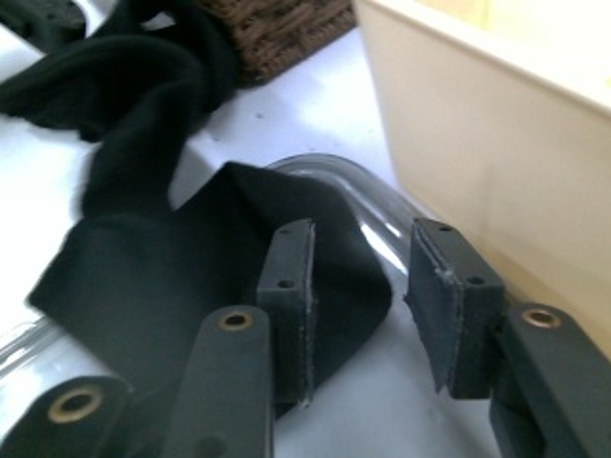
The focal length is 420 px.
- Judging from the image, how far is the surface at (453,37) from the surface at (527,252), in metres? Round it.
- ~0.05 meters.
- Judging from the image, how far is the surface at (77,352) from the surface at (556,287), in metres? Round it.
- ~0.14 meters.
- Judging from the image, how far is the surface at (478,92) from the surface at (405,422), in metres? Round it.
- ~0.08 meters.
